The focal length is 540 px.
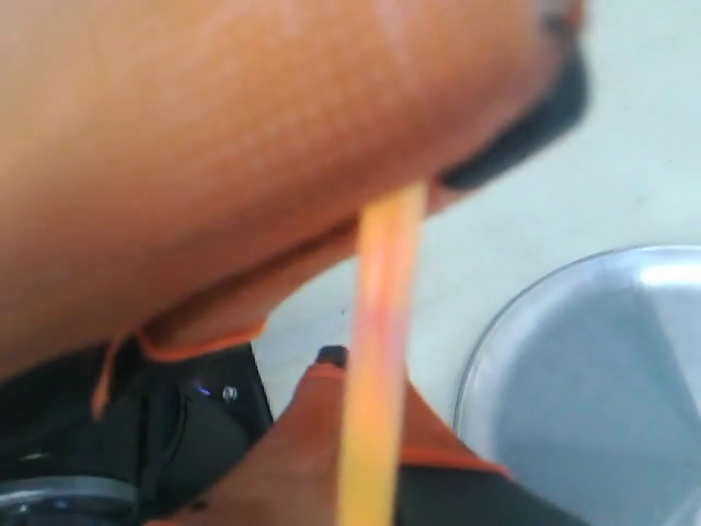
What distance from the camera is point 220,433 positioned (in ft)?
0.95

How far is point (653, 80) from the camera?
1.478 ft

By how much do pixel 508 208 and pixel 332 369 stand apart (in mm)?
336

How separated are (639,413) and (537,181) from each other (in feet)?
0.61

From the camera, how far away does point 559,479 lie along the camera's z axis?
0.29 metres

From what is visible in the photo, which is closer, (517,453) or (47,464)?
(47,464)

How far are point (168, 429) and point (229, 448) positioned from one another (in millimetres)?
61

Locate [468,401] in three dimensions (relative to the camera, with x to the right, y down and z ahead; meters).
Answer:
(0.069, 0.093, 0.315)

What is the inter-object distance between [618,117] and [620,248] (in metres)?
0.13

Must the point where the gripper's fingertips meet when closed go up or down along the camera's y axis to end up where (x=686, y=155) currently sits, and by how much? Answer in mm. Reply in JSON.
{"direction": "up", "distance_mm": 96}

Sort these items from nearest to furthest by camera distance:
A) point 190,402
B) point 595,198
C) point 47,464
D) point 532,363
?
point 47,464, point 190,402, point 532,363, point 595,198

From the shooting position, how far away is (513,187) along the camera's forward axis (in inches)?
16.65

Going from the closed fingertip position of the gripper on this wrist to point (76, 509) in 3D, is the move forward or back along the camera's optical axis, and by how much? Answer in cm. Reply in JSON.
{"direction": "forward", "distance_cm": 7.0}

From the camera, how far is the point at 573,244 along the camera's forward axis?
14.87 inches

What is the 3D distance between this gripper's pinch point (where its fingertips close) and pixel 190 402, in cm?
16.8

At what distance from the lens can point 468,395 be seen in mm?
316

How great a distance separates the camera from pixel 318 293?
40.9cm

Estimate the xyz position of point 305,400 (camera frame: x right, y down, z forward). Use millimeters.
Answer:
(-7, 27, 91)

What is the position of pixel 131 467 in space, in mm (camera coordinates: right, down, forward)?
(-84, 88, 212)

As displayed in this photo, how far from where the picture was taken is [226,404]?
1.113 feet

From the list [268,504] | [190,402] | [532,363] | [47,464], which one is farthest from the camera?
[532,363]

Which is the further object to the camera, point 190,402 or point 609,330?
point 609,330

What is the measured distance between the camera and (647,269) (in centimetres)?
33.7

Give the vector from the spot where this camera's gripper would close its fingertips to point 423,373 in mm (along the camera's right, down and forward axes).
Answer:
(46, 52, 229)

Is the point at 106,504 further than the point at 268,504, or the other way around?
the point at 106,504

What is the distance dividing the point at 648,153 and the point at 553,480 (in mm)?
253

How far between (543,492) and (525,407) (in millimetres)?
45
